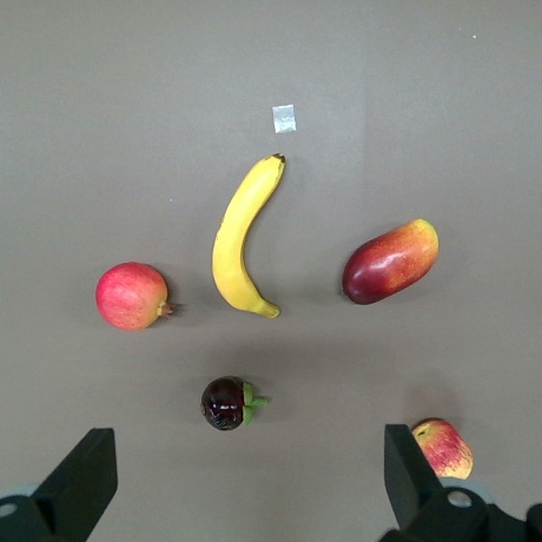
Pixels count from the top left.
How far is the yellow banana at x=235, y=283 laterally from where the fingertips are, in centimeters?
4.4 centimeters to the left, approximately.

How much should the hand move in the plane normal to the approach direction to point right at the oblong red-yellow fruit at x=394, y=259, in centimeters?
Go 13.0 centimeters to the right and 3.8 centimeters up.

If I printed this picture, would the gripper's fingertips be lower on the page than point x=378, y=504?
No.

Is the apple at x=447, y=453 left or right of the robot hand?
From what I can see, right.

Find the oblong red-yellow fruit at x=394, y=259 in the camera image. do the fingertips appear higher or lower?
In the camera image, the fingertips appear lower than the oblong red-yellow fruit at x=394, y=259.

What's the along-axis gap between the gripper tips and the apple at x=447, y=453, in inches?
Estimated 13.3 inches.

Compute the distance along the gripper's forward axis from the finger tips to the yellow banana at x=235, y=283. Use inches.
The yellow banana at x=235, y=283 is 14.2 inches ahead.

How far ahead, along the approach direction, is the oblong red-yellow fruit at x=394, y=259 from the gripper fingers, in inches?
Something like 13.0 inches.

